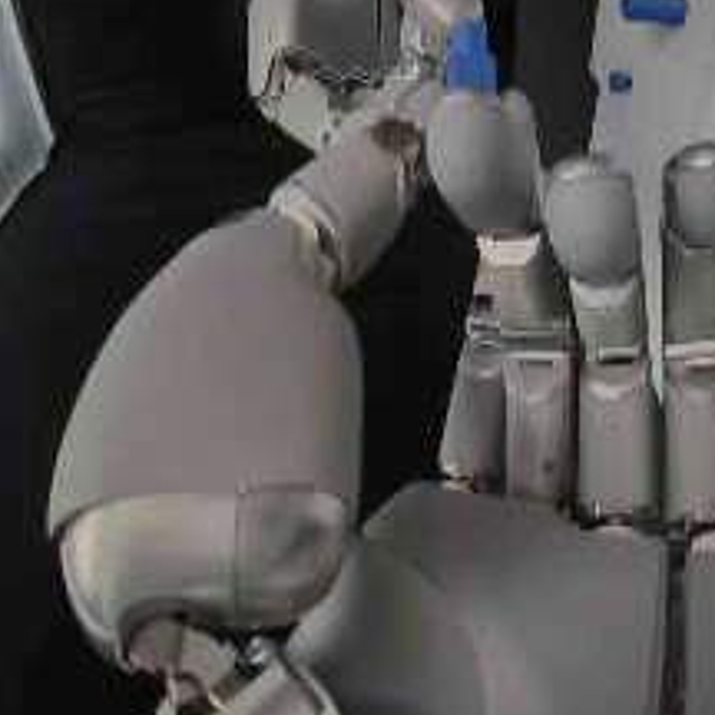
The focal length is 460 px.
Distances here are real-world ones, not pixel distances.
Euclidean the spot at pixel (137, 130)–the spot at pixel (627, 81) = 60.5 inches
dist the spot at pixel (614, 31) to the spot at pixel (627, 67) = 1.2 inches
the spot at pixel (137, 130) depth = 53.7 inches
depth diff the spot at pixel (627, 81) - the spot at pixel (696, 130) = 2.2 inches
depth reading for the spot at pixel (627, 67) = 9.4 inches
the spot at pixel (614, 31) depth = 9.7 inches
